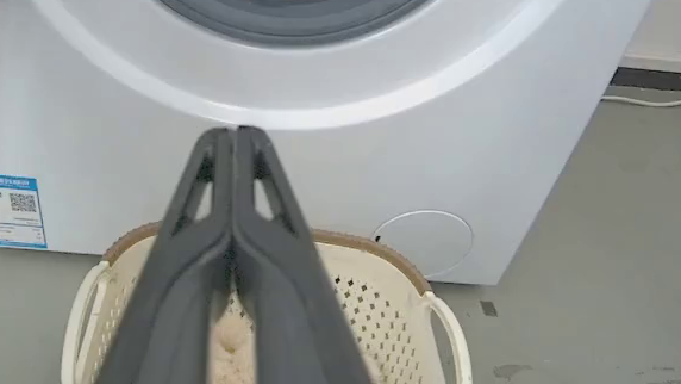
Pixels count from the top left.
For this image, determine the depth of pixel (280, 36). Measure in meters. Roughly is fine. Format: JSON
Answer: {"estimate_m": 0.50}
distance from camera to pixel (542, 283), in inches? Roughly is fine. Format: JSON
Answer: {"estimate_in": 32}
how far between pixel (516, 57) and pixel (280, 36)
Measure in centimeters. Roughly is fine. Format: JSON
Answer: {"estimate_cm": 21}
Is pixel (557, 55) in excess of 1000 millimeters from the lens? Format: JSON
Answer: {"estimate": false}
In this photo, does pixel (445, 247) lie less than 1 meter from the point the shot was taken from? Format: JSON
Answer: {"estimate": true}
